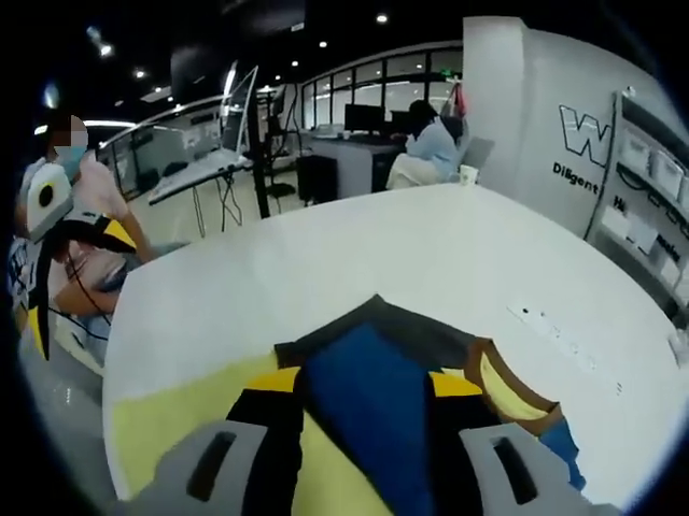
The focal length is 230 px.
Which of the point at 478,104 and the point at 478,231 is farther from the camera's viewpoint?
the point at 478,104

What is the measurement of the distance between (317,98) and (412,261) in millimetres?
6599

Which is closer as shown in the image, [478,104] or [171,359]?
[171,359]

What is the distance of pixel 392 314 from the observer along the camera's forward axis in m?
0.26

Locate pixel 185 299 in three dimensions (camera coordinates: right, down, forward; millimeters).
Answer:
(-252, 45, 265)

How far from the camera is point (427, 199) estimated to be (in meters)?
0.59

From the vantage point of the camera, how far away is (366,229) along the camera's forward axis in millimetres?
432

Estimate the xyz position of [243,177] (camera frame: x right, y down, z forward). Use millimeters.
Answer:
(-2149, -1738, 3704)

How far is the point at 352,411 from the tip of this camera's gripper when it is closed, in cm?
7.5

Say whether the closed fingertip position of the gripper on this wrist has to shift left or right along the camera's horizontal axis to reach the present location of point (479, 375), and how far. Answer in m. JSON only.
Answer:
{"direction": "right", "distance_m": 0.112}

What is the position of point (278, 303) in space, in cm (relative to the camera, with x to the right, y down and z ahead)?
(-9.8, 4.3, 27.1)

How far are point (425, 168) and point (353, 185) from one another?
2.635 feet

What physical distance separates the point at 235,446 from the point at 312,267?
11.52 inches

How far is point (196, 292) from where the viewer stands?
27.6 centimetres

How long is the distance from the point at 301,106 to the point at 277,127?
406.6 centimetres

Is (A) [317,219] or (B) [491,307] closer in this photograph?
(B) [491,307]

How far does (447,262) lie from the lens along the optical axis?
34.8 centimetres

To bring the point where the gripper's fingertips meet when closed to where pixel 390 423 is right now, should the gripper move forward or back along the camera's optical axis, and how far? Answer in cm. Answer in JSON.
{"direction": "forward", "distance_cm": 2.8}

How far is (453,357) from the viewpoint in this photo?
0.21 meters

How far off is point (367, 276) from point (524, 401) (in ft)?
0.84

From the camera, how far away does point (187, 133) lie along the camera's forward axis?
3844 mm

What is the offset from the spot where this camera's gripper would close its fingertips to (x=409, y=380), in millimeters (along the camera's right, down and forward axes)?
(37, 47, 61)

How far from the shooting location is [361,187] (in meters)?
2.10

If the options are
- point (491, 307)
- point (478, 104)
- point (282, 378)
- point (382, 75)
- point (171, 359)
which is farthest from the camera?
point (382, 75)

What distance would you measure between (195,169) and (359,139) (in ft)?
6.44

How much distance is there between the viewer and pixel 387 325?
0.24 metres

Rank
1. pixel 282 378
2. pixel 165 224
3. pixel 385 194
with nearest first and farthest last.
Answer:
pixel 282 378, pixel 385 194, pixel 165 224
